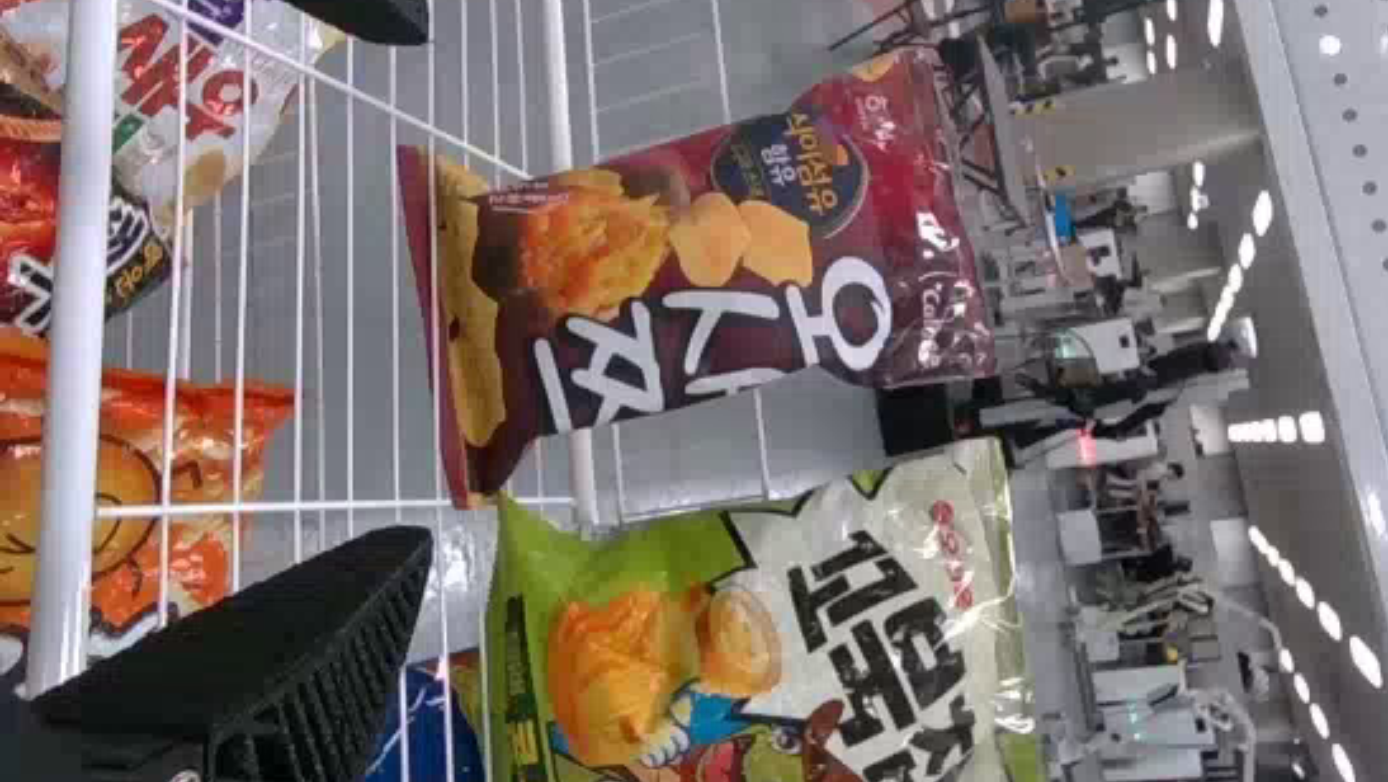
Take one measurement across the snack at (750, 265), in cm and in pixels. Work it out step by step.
Physical span ≈ 23.3 cm
Endpoints: (428, 327), (961, 225)
Span in the image = √((961 - 428)² + (327 - 225)²) = 543 px
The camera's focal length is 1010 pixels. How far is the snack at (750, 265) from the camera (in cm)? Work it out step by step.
Depth = focal length × physical span / span in the image = 1010 × 23.3 / 543 = 43.3 cm
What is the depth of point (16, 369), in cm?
43.2
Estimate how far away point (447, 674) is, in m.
0.421
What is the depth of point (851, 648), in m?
0.384
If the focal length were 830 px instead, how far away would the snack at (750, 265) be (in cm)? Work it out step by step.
Depth = focal length × physical span / span in the image = 830 × 23.3 / 543 = 35.6 cm
